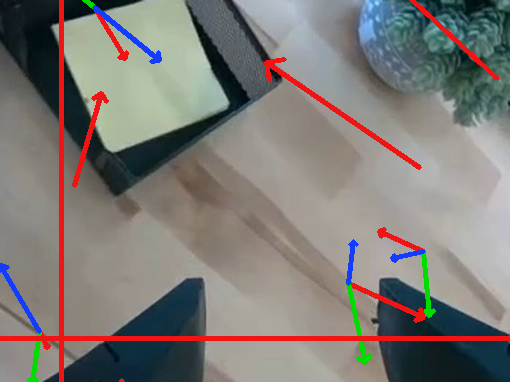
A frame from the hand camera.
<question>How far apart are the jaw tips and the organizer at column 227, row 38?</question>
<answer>About 0.236 m.</answer>
